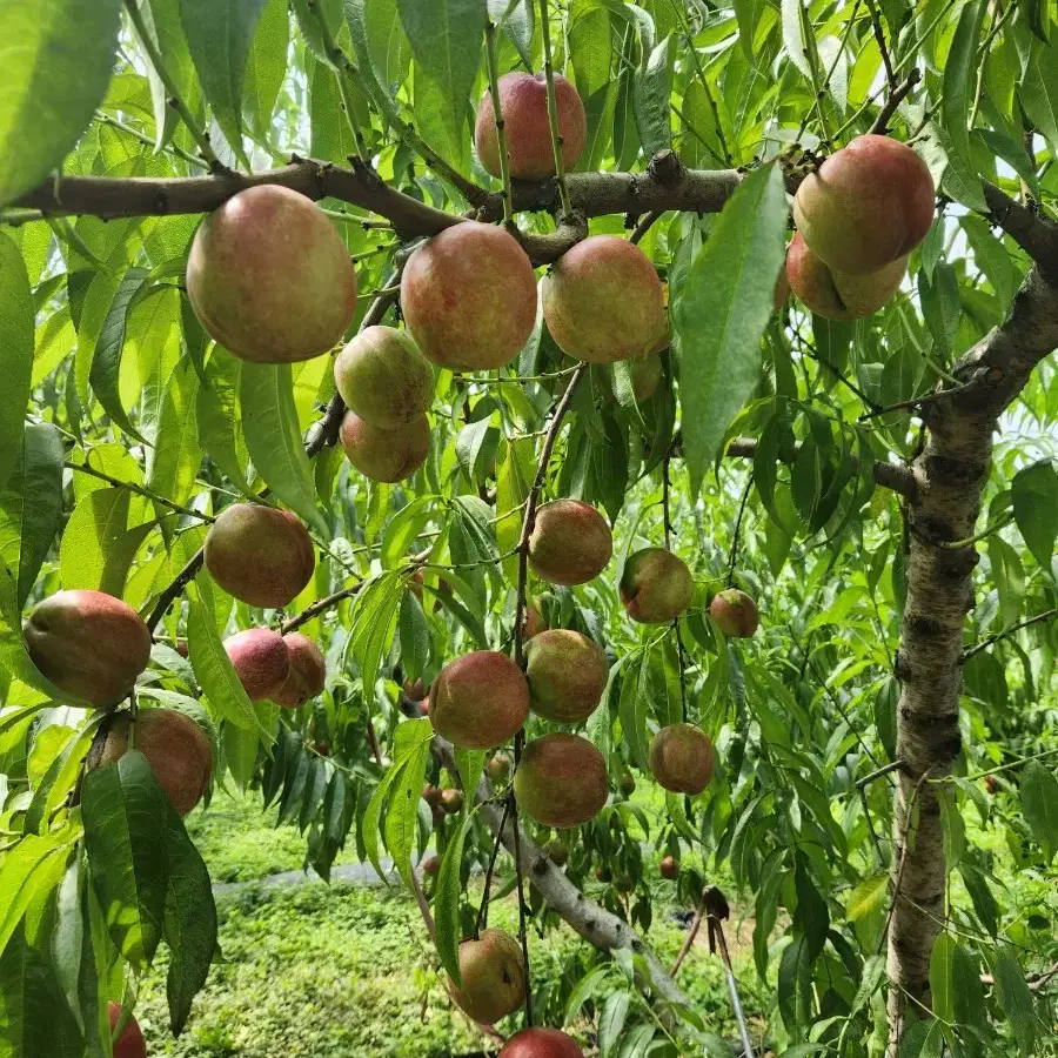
Checking: how far is the narrow green leaf at [727, 313] from my camera right now, in metres? Answer in JSON. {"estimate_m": 0.46}
distance camera the thick branch at [401, 205]
In metres, please. Answer in JSON. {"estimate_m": 0.58}
Distance of the green unripe peach at [272, 276] from the lens, in metres? Answer in JSON. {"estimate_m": 0.52}
Camera-to-spot at [241, 547] range, in metres? Answer in JSON. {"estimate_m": 0.71}
What's the distance from my viewpoint to the spot at [394, 452], in metres? Answer in JSON. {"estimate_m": 0.75}
How far do you reckon the narrow green leaf at [727, 313] is from the green unripe peach at [272, 276], in metres? Answer in JSON. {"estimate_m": 0.17}
Camera distance of the spot at [384, 389], in metres? Answer in JSON. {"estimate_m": 0.66}
